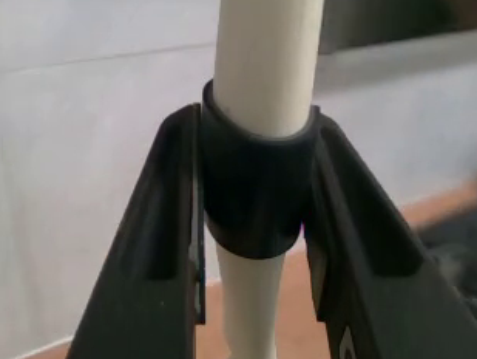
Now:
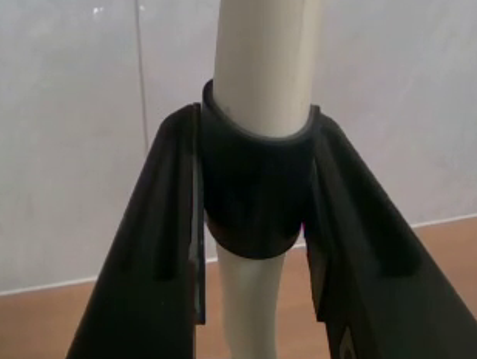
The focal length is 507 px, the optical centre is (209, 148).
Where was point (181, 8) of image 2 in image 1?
[37, 126]
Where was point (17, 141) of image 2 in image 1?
out of view
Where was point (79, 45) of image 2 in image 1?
out of view
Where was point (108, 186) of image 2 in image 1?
out of view
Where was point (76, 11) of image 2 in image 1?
out of view
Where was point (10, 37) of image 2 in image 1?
out of view
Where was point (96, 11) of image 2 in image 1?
out of view
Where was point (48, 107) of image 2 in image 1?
out of view
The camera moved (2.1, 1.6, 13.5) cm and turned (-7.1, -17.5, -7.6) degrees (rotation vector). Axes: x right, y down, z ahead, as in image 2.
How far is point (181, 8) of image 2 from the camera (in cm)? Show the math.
Match in image 1: (37, 126)
Lens distortion: small
With the camera's turn undone = (37, 126) rotated by (7.1, 17.5, 7.6) degrees = (205, 53)
Parallax in y = 53 - 8 = 45 px
Pixels from centre = 53 - 148 = -95 px
Depth = (focal length · move down - pixels from centre · move ahead) / parallax = (507 · 1.6 - (-95) · 13.5) / 45 = (811.2 - (-1282.5)) / 45 = 2093.7 / 45 = 46.5 cm
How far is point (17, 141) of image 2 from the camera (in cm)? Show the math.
Match in image 1: out of view, so can't triangulate
Estimated depth ≈ 49.5 cm
